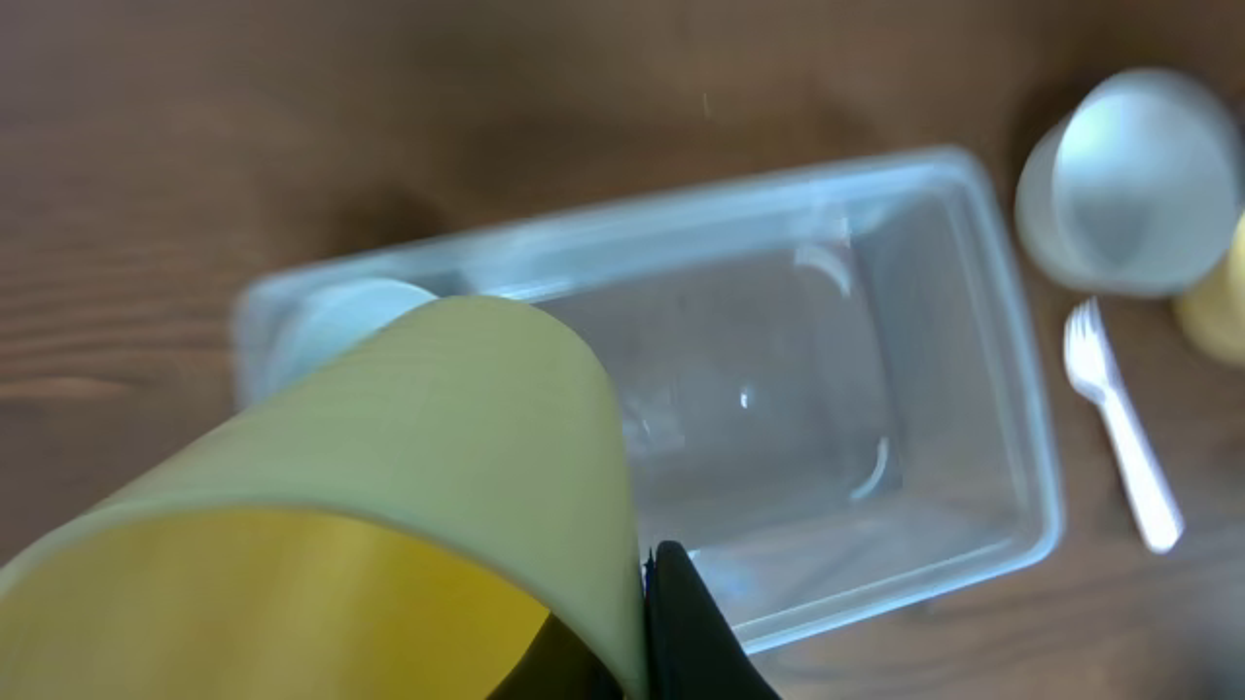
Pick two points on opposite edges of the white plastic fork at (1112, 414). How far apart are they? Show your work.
True size ≈ 16.3 cm
Opposite edges: (1071, 311), (1166, 550)
Size in pixels = sqrt((1166 - 1071)^2 + (550 - 311)^2) = 257 px
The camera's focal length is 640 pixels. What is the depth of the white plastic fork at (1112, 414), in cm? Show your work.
Distance from the camera = focal length * true size / size in pixels = 640 * 16.3 / 257 = 40.6 cm
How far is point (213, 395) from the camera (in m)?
0.315
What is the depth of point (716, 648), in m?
0.063
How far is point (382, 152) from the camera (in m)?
0.330
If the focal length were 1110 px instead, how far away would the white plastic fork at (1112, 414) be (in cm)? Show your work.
Distance from the camera = focal length * true size / size in pixels = 1110 * 16.3 / 257 = 70.4 cm
